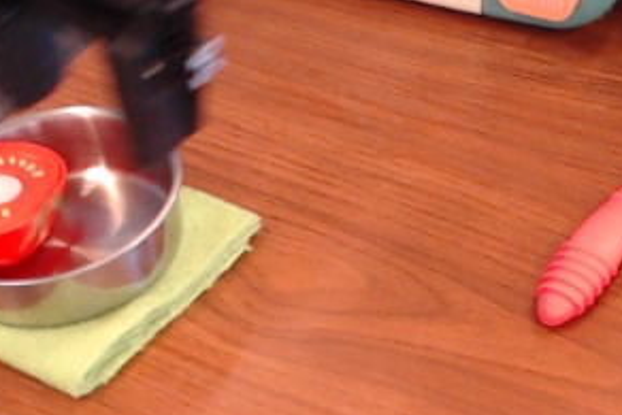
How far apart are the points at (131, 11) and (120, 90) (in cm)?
2.2
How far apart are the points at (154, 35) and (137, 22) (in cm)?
0.8
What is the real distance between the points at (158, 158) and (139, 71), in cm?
3.6
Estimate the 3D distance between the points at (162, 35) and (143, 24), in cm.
0.6
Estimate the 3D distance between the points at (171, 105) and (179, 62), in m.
0.028
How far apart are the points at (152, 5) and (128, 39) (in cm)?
1.2
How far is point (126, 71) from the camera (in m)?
0.359
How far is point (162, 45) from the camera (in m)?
0.356
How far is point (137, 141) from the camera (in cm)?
38.2
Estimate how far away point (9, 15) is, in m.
0.391
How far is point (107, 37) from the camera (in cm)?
37.0
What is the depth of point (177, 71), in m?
0.362
